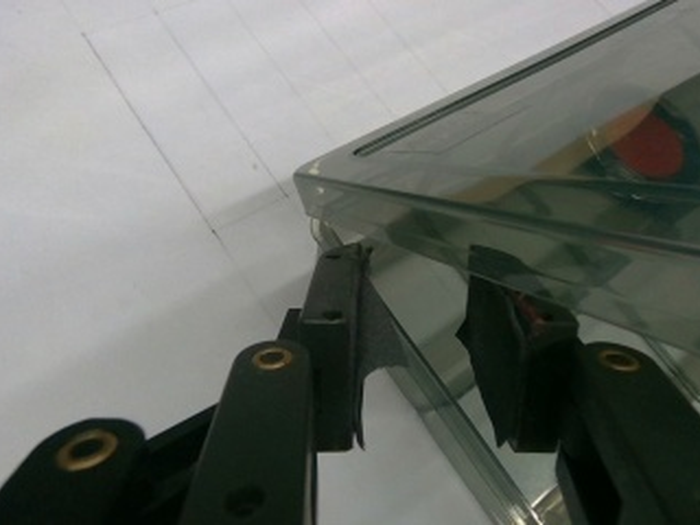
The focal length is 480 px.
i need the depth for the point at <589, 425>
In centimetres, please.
Around 6.1cm.
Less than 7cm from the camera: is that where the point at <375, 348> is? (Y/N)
N.
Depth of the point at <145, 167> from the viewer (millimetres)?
Around 178mm.
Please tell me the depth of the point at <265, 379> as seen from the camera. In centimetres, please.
Around 6.7cm.
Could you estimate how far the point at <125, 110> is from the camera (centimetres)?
Around 18.6cm.
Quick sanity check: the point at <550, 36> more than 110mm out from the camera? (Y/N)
Y.
